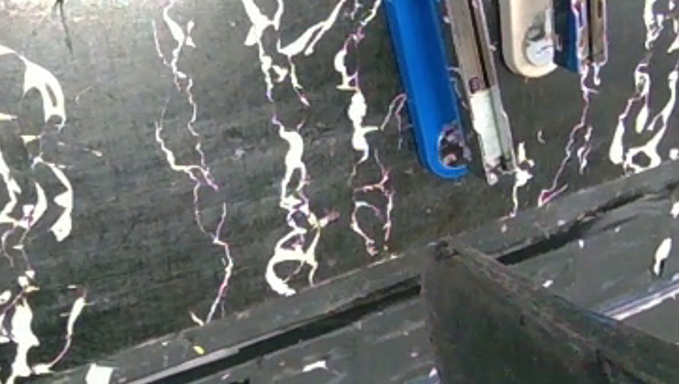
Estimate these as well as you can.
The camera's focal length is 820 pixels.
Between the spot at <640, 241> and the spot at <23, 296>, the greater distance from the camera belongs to the spot at <640, 241>.
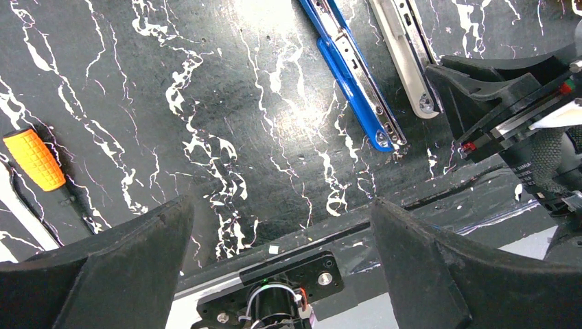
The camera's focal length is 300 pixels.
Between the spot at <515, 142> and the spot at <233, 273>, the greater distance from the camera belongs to the spot at <233, 273>.
